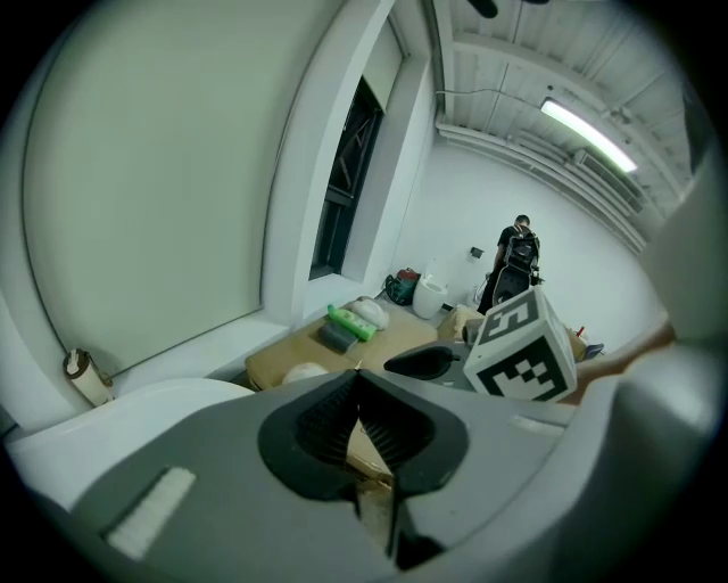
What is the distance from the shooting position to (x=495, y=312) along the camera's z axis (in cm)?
13.4

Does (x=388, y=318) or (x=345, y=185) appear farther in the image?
(x=345, y=185)

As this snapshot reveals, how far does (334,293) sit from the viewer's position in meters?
1.20

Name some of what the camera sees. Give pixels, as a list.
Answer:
- person (514, 256)

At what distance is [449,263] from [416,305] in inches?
33.98

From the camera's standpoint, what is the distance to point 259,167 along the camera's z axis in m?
0.48

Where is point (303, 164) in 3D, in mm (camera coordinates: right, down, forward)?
(-200, -439, 504)

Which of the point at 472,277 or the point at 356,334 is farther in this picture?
the point at 472,277

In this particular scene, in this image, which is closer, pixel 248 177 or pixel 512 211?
pixel 248 177

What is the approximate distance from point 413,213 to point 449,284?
1.20 meters

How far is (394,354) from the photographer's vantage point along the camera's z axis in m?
0.61

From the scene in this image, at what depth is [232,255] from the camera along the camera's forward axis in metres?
0.54

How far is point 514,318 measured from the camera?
9.9 cm

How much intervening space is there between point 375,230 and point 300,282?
2.736 feet

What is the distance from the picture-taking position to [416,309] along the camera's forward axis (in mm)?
2266

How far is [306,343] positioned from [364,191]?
119.0 centimetres

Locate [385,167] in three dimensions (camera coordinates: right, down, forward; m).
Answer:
(0.183, -0.924, 1.130)

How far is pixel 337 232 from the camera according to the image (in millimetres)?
1400
